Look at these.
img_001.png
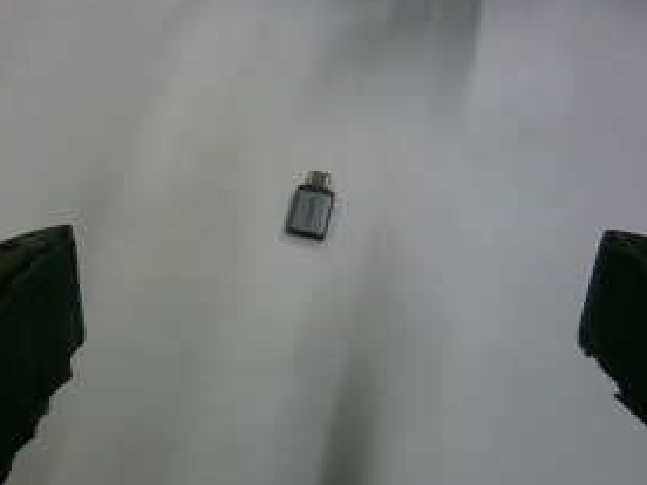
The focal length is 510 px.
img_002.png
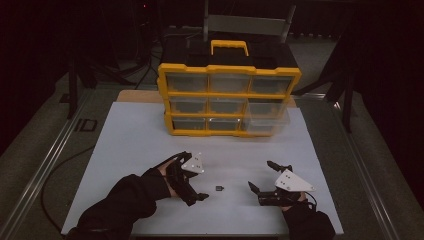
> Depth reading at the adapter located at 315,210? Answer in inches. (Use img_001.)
About 7.5 in
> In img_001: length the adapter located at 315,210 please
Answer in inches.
About 1.1 in
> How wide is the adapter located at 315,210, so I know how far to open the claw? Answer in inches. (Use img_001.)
About 0.6 in
